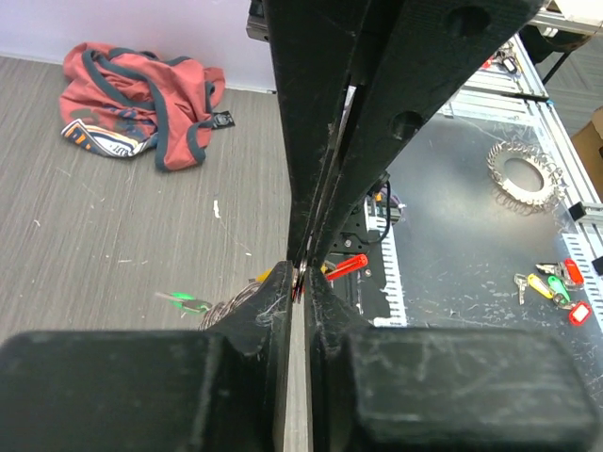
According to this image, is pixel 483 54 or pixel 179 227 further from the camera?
pixel 179 227

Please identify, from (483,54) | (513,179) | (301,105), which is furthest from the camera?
(513,179)

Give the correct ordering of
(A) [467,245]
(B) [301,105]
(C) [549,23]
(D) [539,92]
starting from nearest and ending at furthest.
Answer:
(B) [301,105] < (A) [467,245] < (D) [539,92] < (C) [549,23]

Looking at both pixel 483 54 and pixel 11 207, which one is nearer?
pixel 483 54

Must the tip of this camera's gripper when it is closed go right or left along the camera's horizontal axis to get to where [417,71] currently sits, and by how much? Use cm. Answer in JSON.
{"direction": "right", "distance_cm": 2.8}

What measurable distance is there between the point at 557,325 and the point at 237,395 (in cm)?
68.2

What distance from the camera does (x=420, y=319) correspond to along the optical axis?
54.2cm

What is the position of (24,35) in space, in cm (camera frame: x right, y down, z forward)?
(-51.2, -35.6, 67.6)

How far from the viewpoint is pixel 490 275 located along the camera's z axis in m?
0.60

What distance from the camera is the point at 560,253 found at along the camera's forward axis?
2.131 ft

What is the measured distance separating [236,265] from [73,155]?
31.8 centimetres

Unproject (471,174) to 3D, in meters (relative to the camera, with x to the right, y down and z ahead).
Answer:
(0.328, -0.102, 0.709)

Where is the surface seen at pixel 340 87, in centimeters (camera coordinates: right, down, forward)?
(0.9, -3.4, 8.9)

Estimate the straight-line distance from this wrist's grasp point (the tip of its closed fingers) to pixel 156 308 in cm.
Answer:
39.4

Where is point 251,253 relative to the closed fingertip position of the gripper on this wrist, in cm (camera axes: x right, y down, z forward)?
(-7.3, 2.2, 39.8)

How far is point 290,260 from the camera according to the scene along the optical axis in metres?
0.14

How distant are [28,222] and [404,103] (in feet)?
1.92

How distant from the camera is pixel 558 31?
3.758ft

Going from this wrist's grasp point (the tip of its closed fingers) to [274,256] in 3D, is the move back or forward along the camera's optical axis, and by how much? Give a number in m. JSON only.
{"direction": "forward", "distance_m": 0.403}

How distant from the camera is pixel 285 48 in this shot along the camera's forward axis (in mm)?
82

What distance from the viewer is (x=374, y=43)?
80 mm

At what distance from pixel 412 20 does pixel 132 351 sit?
0.07 meters

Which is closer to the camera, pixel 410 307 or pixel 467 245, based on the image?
pixel 410 307

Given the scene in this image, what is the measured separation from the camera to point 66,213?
1.729ft

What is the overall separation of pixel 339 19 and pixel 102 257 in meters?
0.52

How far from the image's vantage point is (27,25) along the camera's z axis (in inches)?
26.10

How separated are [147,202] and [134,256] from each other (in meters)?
0.09
